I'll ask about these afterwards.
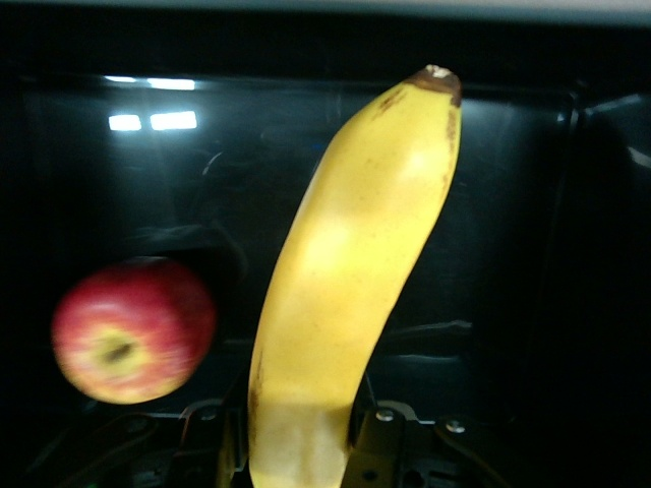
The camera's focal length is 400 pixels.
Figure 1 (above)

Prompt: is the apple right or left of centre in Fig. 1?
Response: left

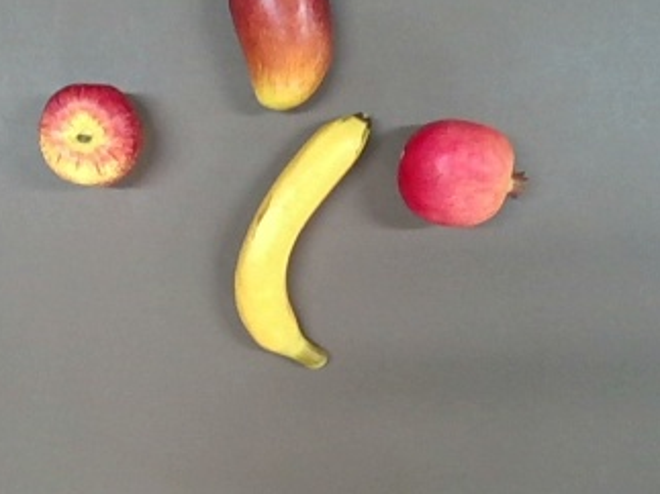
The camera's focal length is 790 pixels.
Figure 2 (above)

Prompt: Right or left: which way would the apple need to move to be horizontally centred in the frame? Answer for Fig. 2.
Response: right

